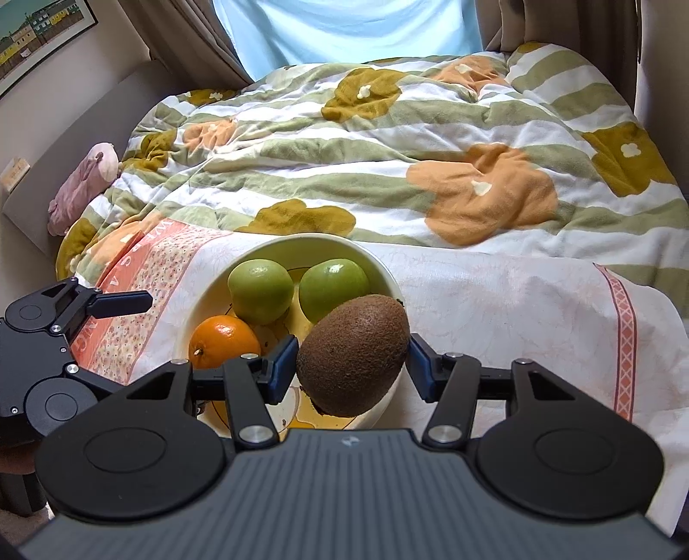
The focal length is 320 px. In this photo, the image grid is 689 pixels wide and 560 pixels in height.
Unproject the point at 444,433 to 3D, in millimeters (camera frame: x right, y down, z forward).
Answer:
(19, 33, 56)

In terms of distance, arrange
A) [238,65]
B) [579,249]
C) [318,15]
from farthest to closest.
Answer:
[238,65], [318,15], [579,249]

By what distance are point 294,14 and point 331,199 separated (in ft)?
3.70

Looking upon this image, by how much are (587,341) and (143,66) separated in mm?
1897

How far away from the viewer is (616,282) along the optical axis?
0.669 feet

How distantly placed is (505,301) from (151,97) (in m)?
1.70

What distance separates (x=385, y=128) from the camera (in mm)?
695

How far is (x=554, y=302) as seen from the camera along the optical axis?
211 millimetres

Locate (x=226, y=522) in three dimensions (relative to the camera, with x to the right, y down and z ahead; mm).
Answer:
(-18, 38, 33)

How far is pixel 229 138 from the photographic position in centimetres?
94.8

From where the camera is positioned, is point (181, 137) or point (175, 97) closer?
point (181, 137)

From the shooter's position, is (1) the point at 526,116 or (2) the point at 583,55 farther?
(2) the point at 583,55

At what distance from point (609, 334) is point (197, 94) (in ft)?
5.44

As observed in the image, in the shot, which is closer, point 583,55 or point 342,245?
point 342,245

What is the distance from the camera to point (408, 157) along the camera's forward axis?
0.66 meters

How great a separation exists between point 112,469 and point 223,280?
0.870 feet

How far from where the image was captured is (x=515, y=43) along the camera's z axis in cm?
74.8

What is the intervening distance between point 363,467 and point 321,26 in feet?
5.08

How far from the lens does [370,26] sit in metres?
1.08

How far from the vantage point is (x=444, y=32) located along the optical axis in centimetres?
100.2

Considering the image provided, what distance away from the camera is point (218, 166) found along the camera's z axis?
2.847 feet

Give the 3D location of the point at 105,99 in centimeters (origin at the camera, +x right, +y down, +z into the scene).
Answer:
(-112.3, -77.0, 100.5)

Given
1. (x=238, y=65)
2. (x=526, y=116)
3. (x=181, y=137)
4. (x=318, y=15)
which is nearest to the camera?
(x=526, y=116)
